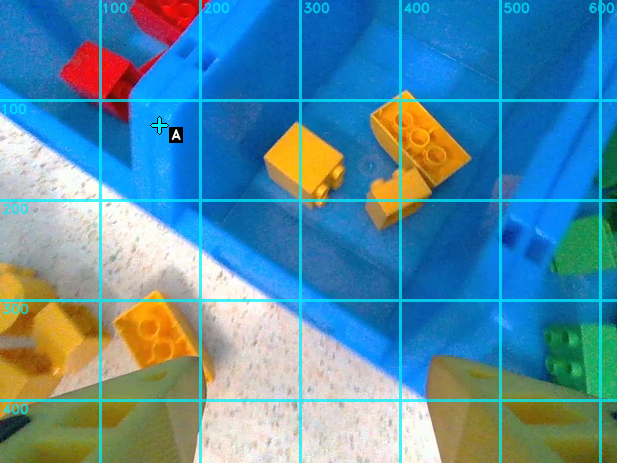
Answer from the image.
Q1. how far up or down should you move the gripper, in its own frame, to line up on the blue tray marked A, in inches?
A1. 1.7 up

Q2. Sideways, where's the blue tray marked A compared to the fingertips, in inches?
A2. 2.5 left

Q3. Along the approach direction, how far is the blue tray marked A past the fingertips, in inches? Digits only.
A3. 3.6

